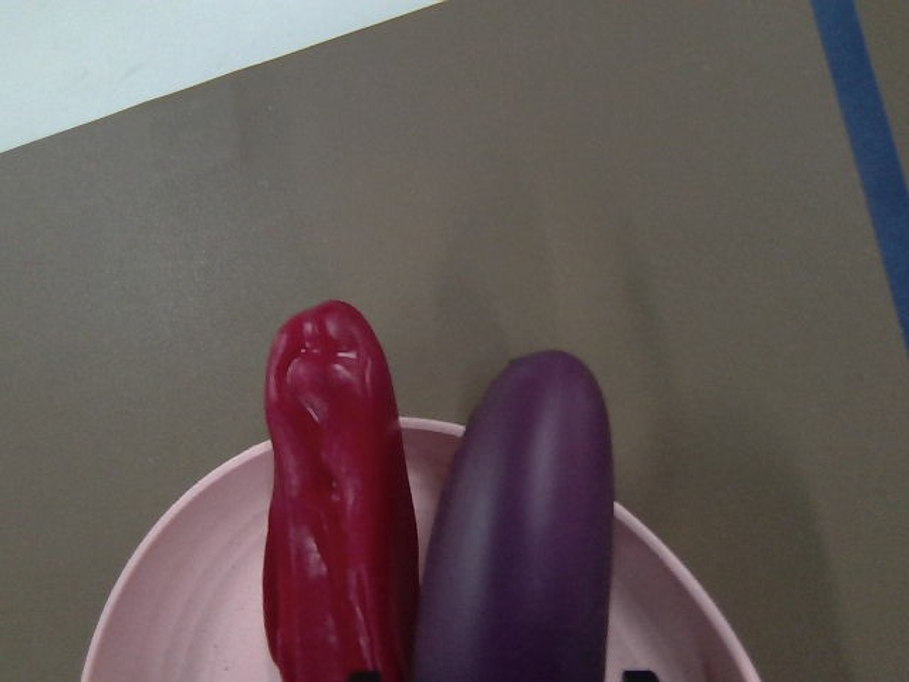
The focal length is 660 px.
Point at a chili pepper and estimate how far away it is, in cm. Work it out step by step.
Location: (338, 569)
Edges: (273, 491), (409, 491)
Apparent size = 409 - 273 = 136 px
True size ≈ 3.4 cm
Depth = focal length × true size / apparent size = 660 × 3.4 / 136 = 16.5 cm
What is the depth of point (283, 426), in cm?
16.1
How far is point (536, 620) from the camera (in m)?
0.131
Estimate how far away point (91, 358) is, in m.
0.251
